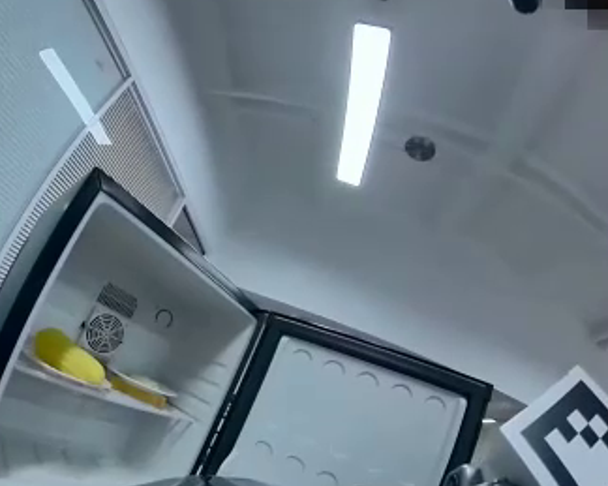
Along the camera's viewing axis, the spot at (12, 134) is 3 ft out.
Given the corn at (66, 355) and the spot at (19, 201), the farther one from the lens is the spot at (19, 201).
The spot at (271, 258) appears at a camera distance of 10 ft.
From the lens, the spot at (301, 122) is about 8 ft away.
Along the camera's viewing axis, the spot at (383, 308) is 10 ft out.
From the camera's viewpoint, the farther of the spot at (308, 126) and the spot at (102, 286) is the spot at (308, 126).
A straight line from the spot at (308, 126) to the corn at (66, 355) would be 9 ft long.
